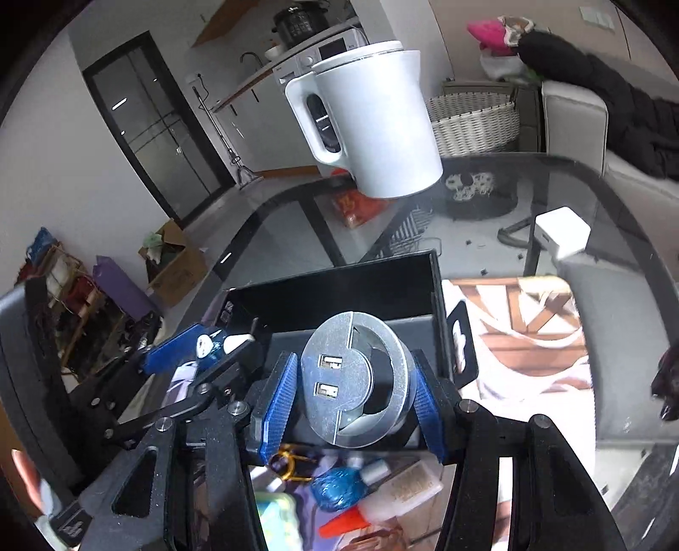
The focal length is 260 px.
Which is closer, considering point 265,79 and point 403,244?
point 403,244

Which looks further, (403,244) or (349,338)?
(403,244)

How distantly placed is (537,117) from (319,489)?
1210 millimetres

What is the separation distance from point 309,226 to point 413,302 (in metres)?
0.262

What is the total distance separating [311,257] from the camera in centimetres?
33.7

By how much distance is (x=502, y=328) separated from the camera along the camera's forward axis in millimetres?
181

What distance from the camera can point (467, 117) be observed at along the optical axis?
1.903 feet

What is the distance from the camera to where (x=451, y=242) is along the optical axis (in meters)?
0.264

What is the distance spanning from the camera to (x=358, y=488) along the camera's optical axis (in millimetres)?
133

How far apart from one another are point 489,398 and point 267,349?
7.85 inches

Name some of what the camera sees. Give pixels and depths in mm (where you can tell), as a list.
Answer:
- round silver USB hub (348,382): 100 mm
- red-tipped tube (352,524)

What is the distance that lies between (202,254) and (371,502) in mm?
1798

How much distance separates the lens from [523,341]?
167mm

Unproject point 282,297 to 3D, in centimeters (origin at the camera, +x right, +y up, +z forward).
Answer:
(-5.6, -0.3, 20.8)

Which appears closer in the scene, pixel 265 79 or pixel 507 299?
pixel 507 299

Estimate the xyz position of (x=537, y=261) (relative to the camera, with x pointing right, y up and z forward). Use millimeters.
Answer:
(183, 32, 207)

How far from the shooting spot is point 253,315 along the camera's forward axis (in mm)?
229

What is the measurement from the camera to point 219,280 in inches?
15.47
